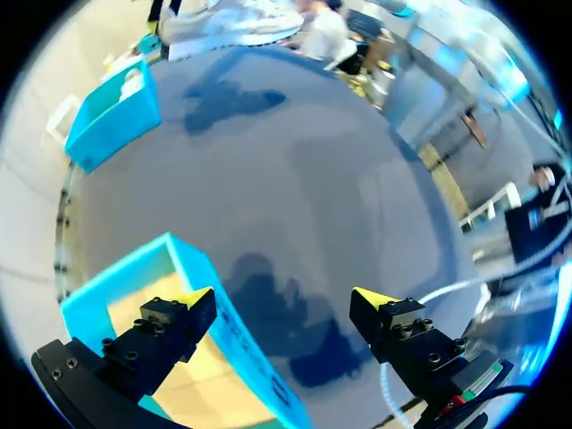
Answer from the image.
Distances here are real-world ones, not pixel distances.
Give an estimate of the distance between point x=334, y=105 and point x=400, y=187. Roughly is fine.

0.31 meters.

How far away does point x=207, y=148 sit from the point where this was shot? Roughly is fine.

0.39 meters.

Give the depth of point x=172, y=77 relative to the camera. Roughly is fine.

0.50 meters.

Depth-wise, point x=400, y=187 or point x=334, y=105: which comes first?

Point x=400, y=187.

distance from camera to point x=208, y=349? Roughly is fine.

0.25 meters.

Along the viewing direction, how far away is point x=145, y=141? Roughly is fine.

0.38 meters.

